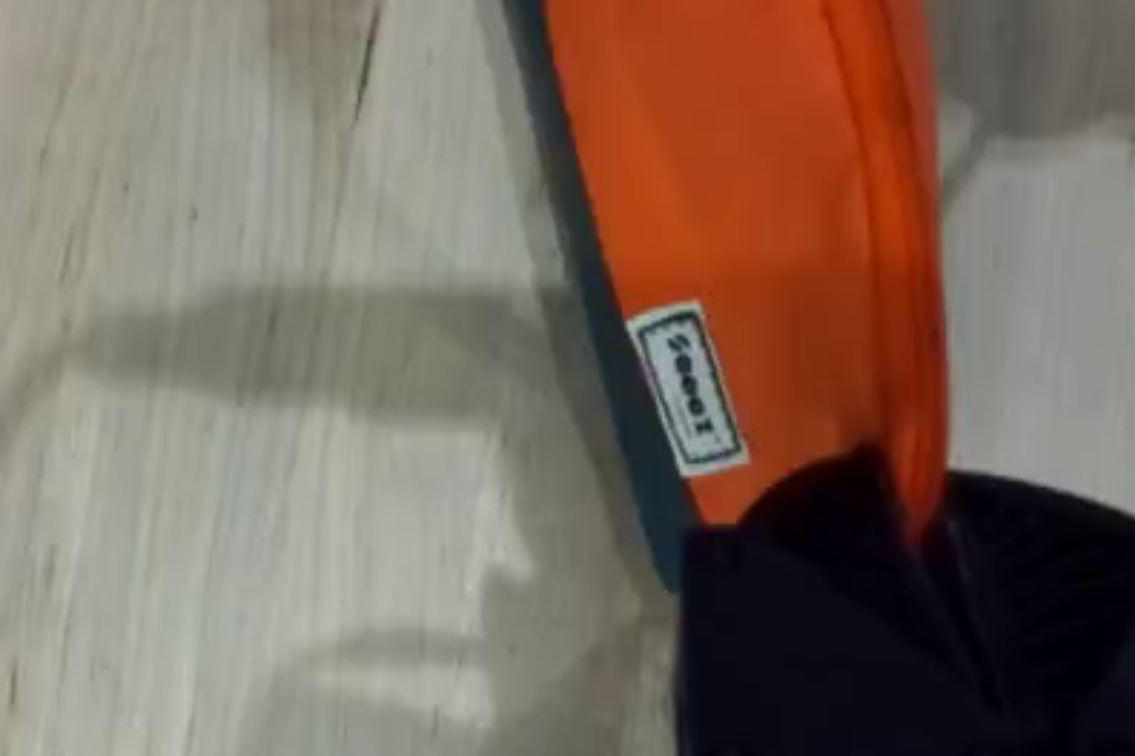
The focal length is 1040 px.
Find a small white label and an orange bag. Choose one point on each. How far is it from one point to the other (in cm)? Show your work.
Small white label: at (672, 336), depth: about 22.0 cm
Orange bag: at (729, 12), depth: about 20.2 cm
Difference in the image plane: about 6.2 cm
Depth difference = 22.0 - 20.2 = 1.8 cm
Straight-line distance = sqrt(difference in the image plane^2 + depth difference^2) = sqrt(6.2^2 + 1.8^2) = 6.5 cm
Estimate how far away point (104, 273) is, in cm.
25.4
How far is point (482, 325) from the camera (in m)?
0.269
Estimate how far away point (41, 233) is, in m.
0.252
